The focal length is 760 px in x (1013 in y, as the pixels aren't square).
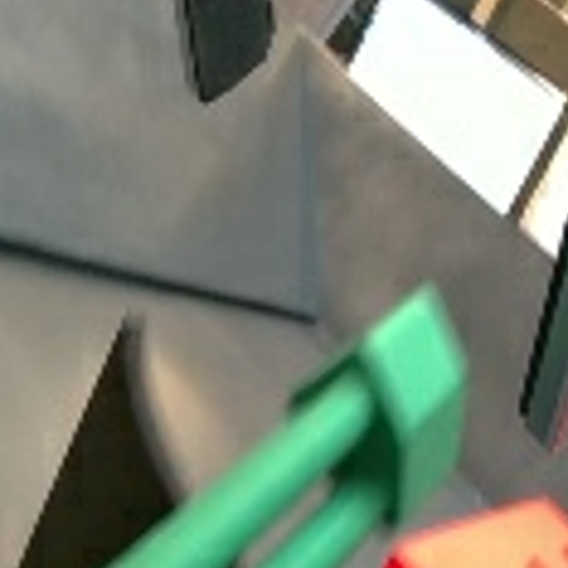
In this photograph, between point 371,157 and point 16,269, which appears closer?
point 16,269

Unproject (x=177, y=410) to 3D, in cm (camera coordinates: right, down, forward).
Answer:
(-5.1, 4.7, 37.3)

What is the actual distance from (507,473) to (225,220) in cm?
25.3

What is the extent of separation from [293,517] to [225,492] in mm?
211

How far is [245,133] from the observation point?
0.59m

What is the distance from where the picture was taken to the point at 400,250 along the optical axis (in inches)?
25.02

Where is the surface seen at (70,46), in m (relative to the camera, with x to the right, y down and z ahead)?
(-0.119, -0.100, 0.444)

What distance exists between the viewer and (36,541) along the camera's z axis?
0.696 ft

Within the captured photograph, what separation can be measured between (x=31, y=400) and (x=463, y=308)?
38.7 centimetres

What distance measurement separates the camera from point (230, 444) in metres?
0.38

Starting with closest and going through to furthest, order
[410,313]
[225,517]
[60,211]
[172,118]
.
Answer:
[225,517]
[410,313]
[60,211]
[172,118]

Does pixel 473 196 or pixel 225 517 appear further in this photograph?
pixel 473 196

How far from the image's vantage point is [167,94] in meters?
0.52

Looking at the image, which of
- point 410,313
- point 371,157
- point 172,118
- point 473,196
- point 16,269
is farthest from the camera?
point 371,157

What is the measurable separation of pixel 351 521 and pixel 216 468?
18.0cm

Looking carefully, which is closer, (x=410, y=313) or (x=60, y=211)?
(x=410, y=313)

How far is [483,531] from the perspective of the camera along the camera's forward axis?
0.34 meters

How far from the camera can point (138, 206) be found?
0.47 metres

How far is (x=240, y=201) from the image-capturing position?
0.57 meters

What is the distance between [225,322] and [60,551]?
305mm

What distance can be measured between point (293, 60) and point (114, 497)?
0.52 meters

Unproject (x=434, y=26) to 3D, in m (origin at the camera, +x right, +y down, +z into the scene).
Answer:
(0.396, -0.502, 1.990)

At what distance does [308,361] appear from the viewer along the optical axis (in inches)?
21.96
